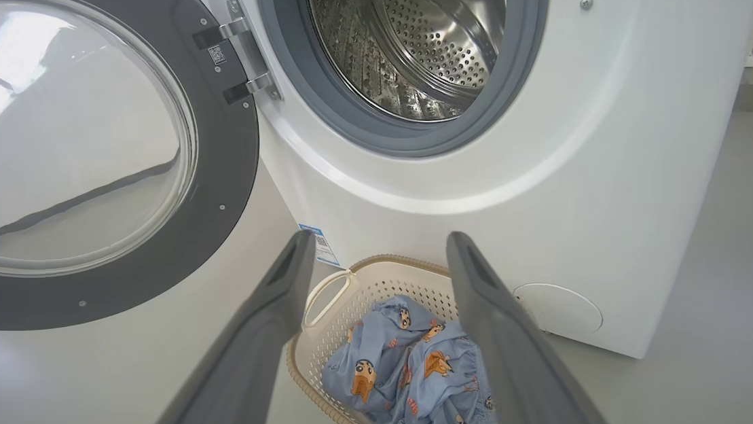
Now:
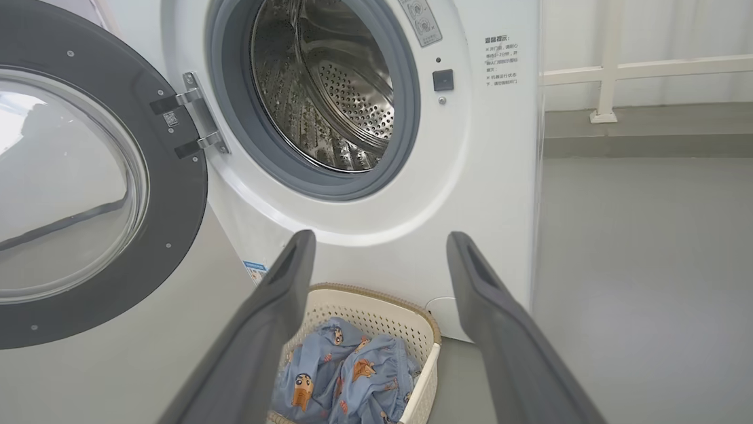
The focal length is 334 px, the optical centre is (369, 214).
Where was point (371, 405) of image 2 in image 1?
[446, 408]
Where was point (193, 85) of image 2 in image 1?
[239, 13]
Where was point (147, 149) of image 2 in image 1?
[190, 93]
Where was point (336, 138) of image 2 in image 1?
[403, 85]
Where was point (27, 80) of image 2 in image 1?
[50, 6]
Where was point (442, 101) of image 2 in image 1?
[586, 5]
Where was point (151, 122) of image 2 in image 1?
[196, 59]
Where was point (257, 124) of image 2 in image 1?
[315, 63]
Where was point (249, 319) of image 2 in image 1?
on the gripper
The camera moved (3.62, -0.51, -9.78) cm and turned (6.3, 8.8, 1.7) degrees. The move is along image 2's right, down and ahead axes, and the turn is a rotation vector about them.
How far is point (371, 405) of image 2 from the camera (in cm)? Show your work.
In image 1: (446, 408)
Lens distortion: small
Without the rotation = (446, 408) rotated by (-6.3, -8.8, -1.7) degrees = (404, 453)
Parallax in y = 453 − 405 = 48 px
Pixels from centre = 453 − 214 = 239 px
Depth = (focal length × move down − pixels from centre × move ahead) ÷ parallax = (334 × (-0.51) − 239 × (-9.78)) ÷ 48 = (-170.34 − (-2337.42)) ÷ 48 = 2167.08 ÷ 48 = 45.1 cm
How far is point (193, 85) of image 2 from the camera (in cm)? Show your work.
In image 1: (239, 13)
Lens distortion: small
Without the rotation = (239, 13) rotated by (-6.3, -8.8, -1.7) degrees = (180, 52)
Parallax in y = 52 − 85 = -33 px
Pixels from centre = 52 − 214 = -162 px
Depth = (focal length × move down − pixels from centre × move ahead) ÷ parallax = (334 × (-0.51) − (-162) × (-9.78)) ÷ (-33) = (-170.34 − 1584.36) ÷ (-33) = -1754.7 ÷ (-33) = 53.2 cm
